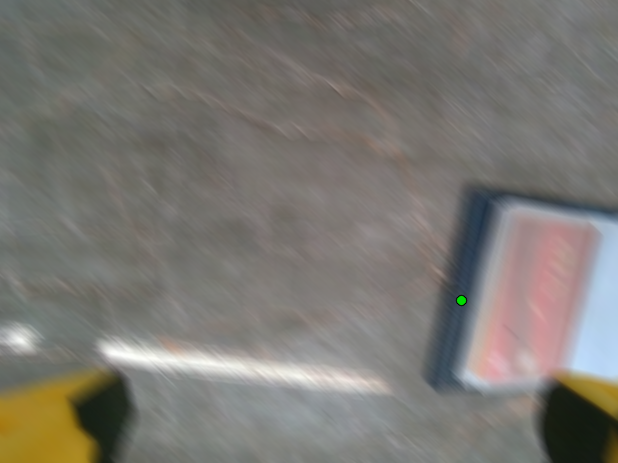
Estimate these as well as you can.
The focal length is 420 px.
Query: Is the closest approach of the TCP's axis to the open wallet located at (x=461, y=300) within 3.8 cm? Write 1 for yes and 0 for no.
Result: 0
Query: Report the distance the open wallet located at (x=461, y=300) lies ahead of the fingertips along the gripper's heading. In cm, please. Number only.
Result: 10.4
